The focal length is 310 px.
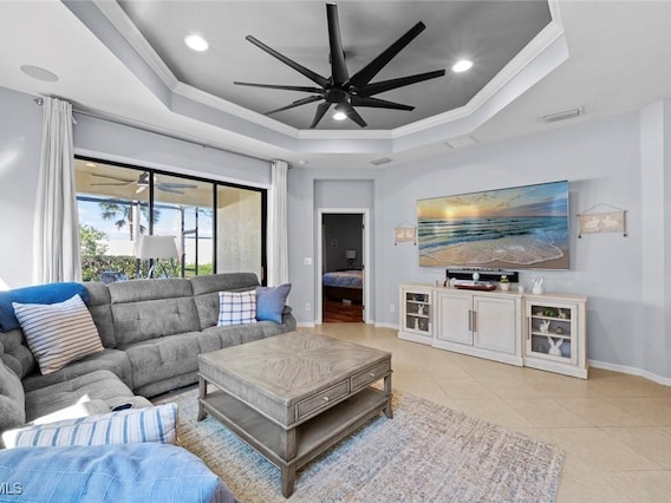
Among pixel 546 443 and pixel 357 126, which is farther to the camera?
pixel 357 126

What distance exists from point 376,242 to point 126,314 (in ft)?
12.9

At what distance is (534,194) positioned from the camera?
12.6 ft

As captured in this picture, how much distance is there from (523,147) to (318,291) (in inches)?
145

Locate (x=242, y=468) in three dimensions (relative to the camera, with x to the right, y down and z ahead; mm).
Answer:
(-562, 1304, 1813)

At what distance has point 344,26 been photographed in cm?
240

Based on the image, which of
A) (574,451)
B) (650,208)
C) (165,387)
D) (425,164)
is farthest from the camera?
(425,164)

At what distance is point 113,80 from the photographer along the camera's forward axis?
2.52m

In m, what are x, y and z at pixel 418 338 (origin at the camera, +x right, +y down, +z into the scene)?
(1.18, 1.25, 4.48)

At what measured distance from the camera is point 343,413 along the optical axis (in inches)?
82.7

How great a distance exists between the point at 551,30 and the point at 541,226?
2.13 metres

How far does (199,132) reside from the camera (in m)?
3.72

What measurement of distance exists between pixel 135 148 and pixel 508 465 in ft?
14.8

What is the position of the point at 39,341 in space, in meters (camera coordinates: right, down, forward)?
(-2.06, 0.63, 2.01)

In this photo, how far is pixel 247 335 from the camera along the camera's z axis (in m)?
3.13

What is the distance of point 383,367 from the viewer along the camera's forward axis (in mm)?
2291

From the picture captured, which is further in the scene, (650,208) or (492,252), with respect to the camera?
(492,252)

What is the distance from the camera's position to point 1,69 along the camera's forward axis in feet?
7.53

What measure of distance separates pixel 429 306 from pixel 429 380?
143cm

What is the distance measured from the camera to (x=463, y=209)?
4450 mm

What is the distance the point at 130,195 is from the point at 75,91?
1242 millimetres

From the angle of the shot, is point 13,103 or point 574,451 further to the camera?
point 13,103

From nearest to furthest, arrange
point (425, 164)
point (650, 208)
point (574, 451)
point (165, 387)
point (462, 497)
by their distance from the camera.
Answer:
point (462, 497), point (574, 451), point (165, 387), point (650, 208), point (425, 164)
